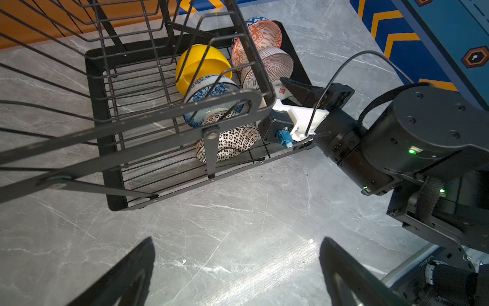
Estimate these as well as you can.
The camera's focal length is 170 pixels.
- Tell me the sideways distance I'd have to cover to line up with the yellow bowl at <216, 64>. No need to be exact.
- left by 0.04 meters
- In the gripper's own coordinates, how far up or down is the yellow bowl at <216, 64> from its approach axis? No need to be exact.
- up by 0.08 meters
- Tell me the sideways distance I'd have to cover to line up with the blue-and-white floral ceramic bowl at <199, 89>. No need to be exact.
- left by 0.06 meters
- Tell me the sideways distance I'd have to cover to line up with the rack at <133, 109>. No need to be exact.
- left by 0.22 meters
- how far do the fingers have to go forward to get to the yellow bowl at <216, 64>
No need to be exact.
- 0.28 meters
